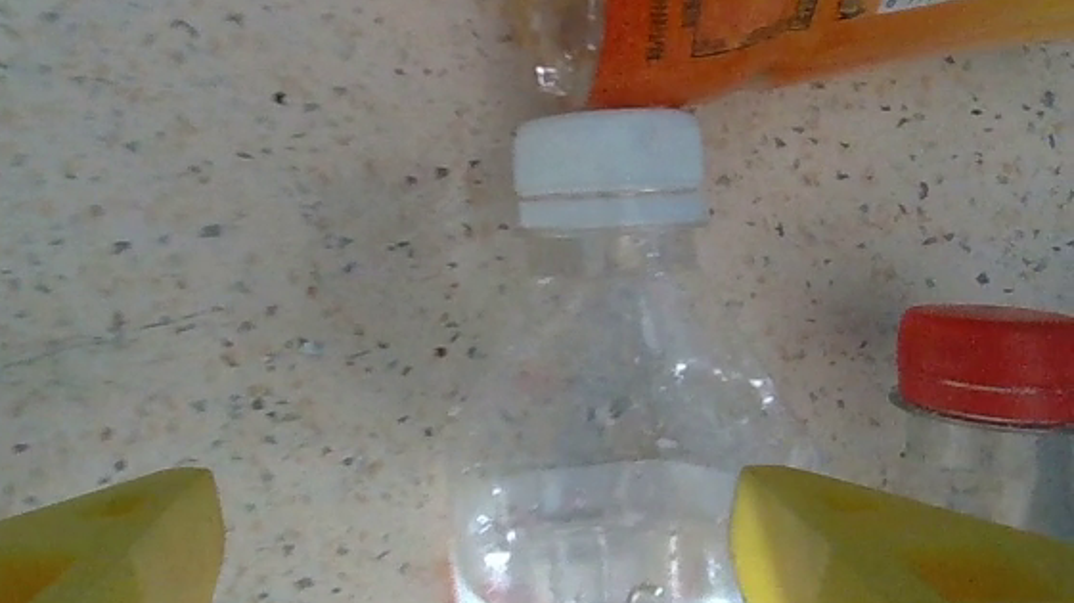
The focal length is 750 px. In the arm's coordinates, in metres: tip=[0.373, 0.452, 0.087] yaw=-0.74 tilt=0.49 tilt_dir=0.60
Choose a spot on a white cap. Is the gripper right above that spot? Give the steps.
White cap: at (604, 169)
Going straight down, the gripper lands at: (434, 392)
Gap right in the image ≈ 0.024 m
Gap up in the image ≈ 0.044 m
Image right, in the arm's axes = (cos(yaw), sin(yaw)) = (cos(-0.74), sin(-0.74)) = (0.738, -0.674)
Image up, in the arm's axes = (-sin(yaw), cos(yaw)) = (0.674, 0.738)
Move = gap right × image right + gap up × image up = 0.024 × (0.738, -0.674) + 0.044 × (0.674, 0.738) = (0.047, 0.016) m
New position = tip + move = (0.373, 0.452) + (0.047, 0.016) = (0.420, 0.468) m
Length of the move = √(0.047² + 0.016²) = 0.050 m
Lined up (within 0.02 m)? 0.050 ≥ 0.02, so no
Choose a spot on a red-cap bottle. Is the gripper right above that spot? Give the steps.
Red-cap bottle: at (986, 362)
Going straight down, the gripper lands at: (434, 392)
Gap right in the image ≈ 0.094 m
Gap up in the image ≈ 0.010 m
Image right, in the arm's axes = (cos(yaw), sin(yaw)) = (cos(-0.74), sin(-0.74)) = (0.738, -0.674)
Image up, in the arm's axes = (-sin(yaw), cos(yaw)) = (0.674, 0.738)
Move = gap right × image right + gap up × image up = 0.094 × (0.738, -0.674) + 0.010 × (0.674, 0.738) = (0.076, -0.056) m
New position = tip + move = (0.373, 0.452) + (0.076, -0.056) = (0.449, 0.396) m
Length of the move = √(0.076² + (-0.056)²) = 0.094 m
Lined up (within 0.02 m)? 0.094 ≥ 0.02, so no
